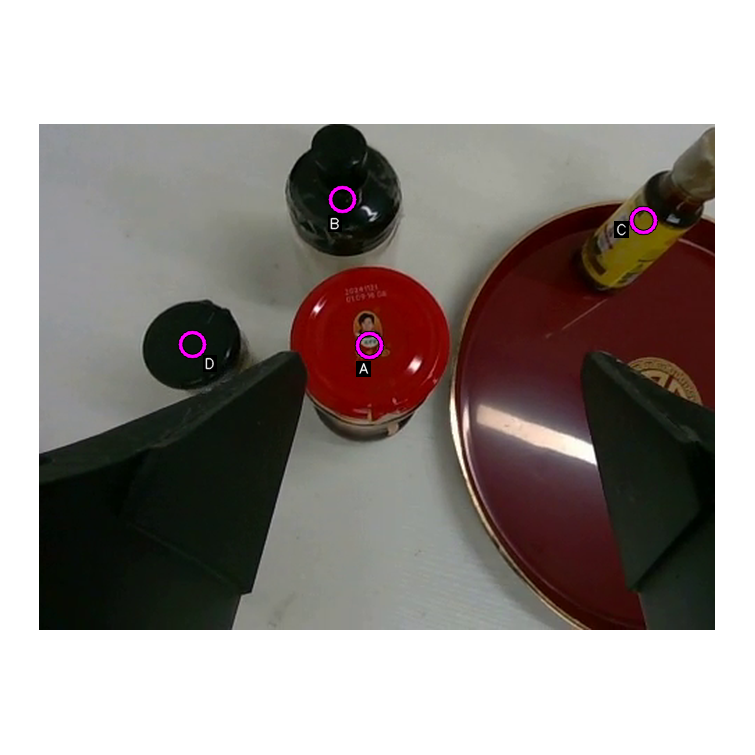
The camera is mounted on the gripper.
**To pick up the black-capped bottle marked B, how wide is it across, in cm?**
6.0 centimeters

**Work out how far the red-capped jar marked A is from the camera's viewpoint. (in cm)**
22.1 centimeters

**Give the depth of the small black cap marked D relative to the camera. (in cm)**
24.0 centimeters

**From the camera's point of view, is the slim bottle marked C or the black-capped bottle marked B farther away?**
the slim bottle

